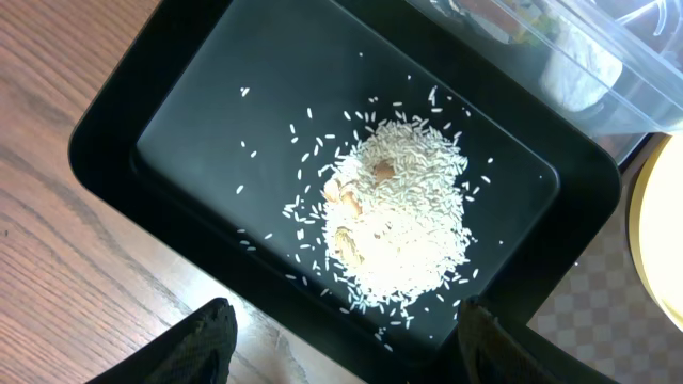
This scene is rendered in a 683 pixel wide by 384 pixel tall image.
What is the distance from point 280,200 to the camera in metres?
0.228

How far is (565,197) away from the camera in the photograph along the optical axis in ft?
0.738

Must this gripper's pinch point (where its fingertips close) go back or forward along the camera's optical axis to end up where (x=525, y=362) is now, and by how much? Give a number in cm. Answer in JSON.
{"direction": "back", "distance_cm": 3.4}

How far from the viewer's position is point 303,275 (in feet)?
0.762

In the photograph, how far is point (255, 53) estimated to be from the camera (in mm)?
222

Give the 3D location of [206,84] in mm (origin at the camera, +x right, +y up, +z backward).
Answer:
(-89, 70, -223)

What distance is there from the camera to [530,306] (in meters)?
0.201

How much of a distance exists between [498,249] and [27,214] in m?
0.318

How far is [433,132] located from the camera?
0.225m

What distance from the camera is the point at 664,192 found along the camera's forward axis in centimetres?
22.5

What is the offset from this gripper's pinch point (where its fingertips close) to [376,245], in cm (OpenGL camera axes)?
(2.2, -0.1, -13.1)

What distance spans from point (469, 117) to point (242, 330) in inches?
8.22

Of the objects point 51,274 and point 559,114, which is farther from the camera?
point 51,274

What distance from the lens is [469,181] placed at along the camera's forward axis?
0.228 metres

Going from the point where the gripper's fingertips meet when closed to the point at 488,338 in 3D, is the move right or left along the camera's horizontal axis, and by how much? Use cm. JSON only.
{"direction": "right", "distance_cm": 3.3}

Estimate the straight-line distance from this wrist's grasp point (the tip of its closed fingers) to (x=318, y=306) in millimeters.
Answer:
143

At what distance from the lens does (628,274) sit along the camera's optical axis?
23.6 cm

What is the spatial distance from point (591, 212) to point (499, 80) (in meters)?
0.096

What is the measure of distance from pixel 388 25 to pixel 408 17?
0.018 m

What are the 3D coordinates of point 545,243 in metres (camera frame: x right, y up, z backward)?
(0.128, -0.032, -0.219)

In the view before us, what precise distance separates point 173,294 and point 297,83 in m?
0.165

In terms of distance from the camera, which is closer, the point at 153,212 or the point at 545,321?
the point at 153,212

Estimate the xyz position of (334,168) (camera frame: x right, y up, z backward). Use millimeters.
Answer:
(-6, 16, -226)

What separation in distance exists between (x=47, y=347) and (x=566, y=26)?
1.172 ft
